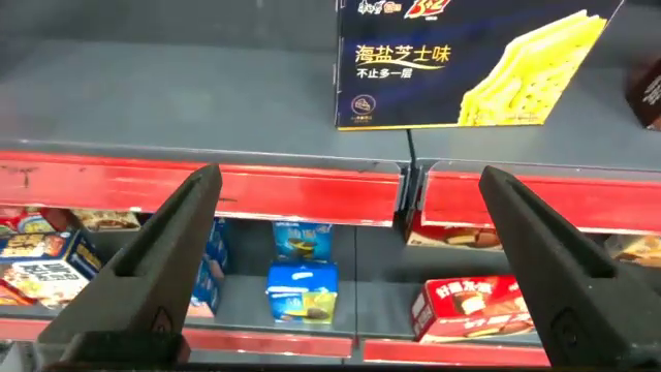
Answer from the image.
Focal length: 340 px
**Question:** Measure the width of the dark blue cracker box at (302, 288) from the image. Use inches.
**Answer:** about 3.8 in

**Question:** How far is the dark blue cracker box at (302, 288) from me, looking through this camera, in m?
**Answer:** about 0.460 m

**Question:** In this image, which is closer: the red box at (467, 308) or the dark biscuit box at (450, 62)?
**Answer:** the dark biscuit box

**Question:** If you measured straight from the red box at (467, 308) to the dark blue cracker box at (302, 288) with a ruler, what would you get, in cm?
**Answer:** about 23.1 cm

